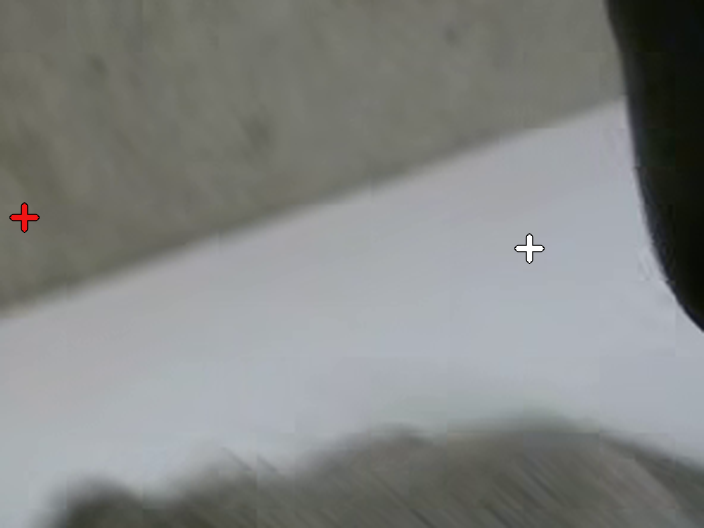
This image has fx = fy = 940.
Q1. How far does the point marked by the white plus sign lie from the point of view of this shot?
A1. Looks like 23.7 inches.

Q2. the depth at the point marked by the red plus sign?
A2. 24.2 inches or so.

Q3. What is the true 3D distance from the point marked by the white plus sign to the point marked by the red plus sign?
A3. It's about 13.1 inches.

